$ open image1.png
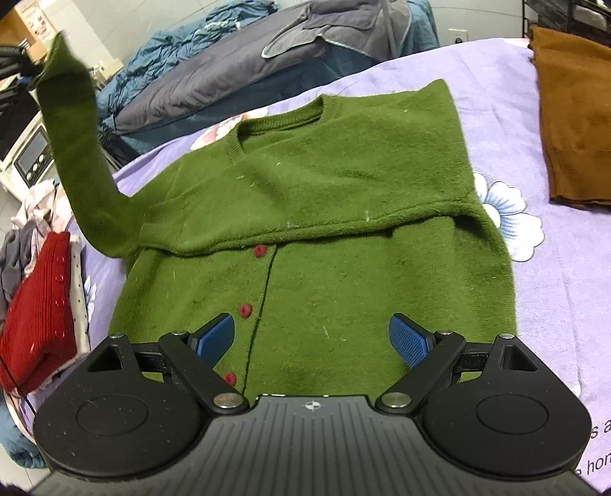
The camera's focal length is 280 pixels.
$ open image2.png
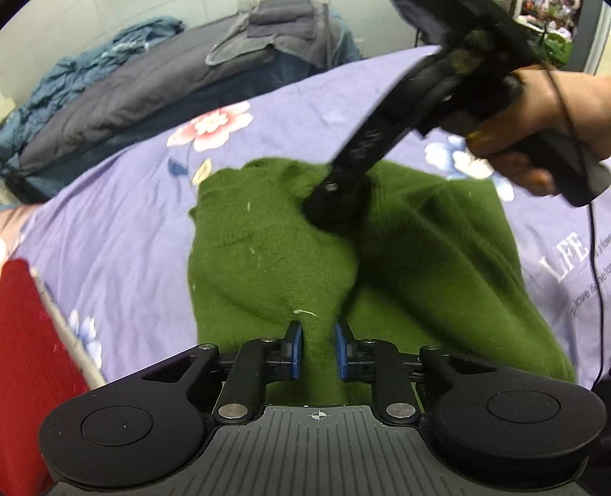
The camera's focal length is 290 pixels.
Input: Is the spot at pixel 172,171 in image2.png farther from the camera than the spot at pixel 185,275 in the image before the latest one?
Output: Yes
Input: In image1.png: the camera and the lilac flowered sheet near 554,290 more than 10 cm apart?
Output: Yes
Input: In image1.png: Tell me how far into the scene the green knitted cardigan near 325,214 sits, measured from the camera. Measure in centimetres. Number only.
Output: 25
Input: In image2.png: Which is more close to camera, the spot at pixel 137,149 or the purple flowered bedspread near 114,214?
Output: purple flowered bedspread near 114,214
